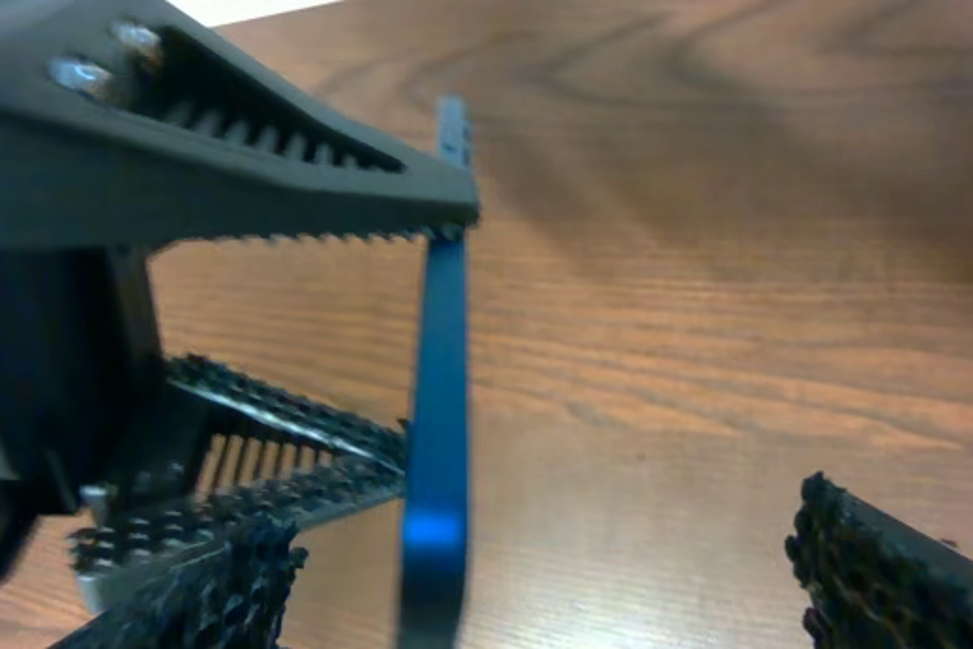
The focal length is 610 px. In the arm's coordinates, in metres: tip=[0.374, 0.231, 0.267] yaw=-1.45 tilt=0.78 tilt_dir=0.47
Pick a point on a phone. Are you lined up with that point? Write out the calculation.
Phone: pixel (432, 432)
Going straight down, the gripper lands at: (517, 558)
Error right in the image ~ -0.001 m
Error up in the image ~ 0.016 m
Image right, in the arm's axes = (cos(yaw), sin(yaw)) = (cos(-1.45), sin(-1.45)) = (0.121, -0.993)
Image up, in the arm's axes = (-sin(yaw), cos(yaw)) = (0.993, 0.121)
Move = error right * image right + error up * image up = -0.001 * (0.121, -0.993) + 0.016 * (0.993, 0.121) = (0.016, 0.003) m
Target = tip + move = (0.374, 0.231) + (0.016, 0.003) = (0.390, 0.234) m
Length of the move = sqrt(0.016**2 + 0.003**2) = 0.016 m
Lined up (within 0.02 m)? 0.016 < 0.02, so yes
